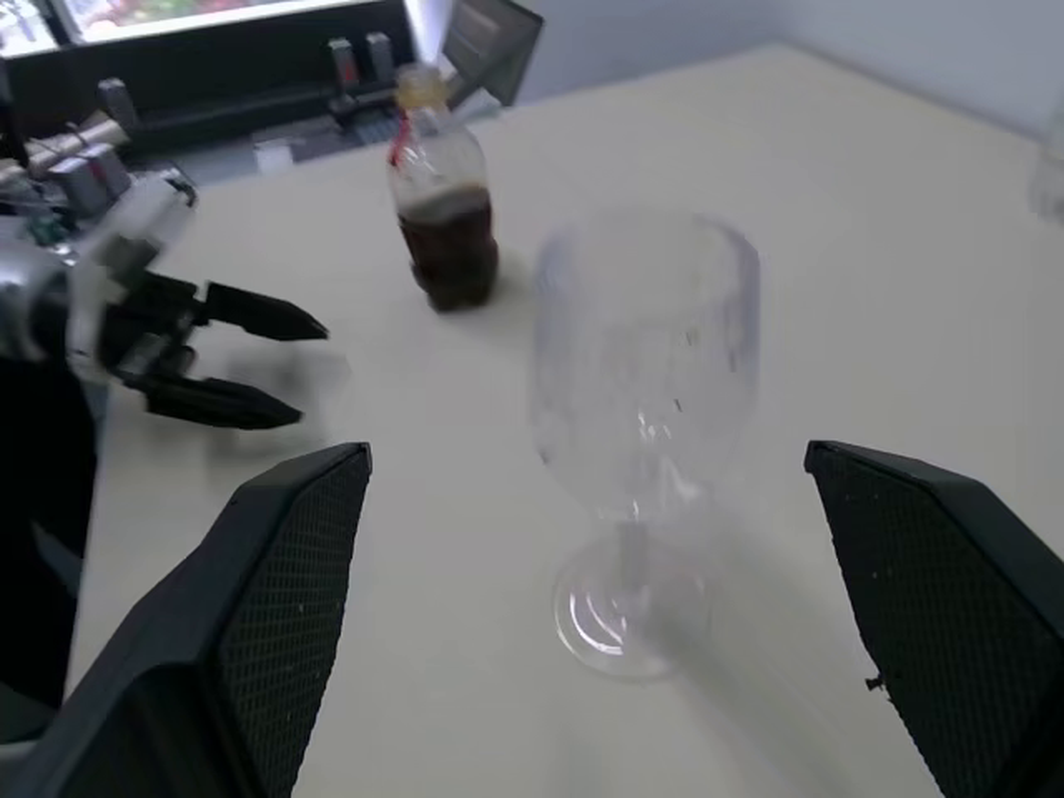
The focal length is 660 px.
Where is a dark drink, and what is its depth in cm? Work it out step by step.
Pixel: (449, 236)
Edge pixels: (413, 256), (495, 240)
Size in pixels = √((495 - 413)² + (256 - 240)²) = 84 px
Actual size ≈ 5.5 cm
Depth = focal length · actual size / size in pixels = 660 · 5.5 / 84 = 43.2 cm
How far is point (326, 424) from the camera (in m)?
0.381
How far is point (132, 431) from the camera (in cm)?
39.8
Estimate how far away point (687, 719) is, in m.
0.243
